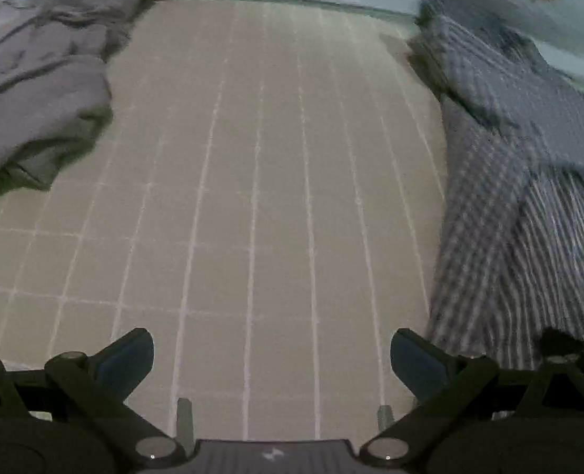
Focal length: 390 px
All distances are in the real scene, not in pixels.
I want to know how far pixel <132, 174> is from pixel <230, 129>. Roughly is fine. Approximately 4 inches
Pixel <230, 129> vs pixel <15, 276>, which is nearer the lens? Pixel <15, 276>
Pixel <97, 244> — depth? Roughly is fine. Approximately 9 inches
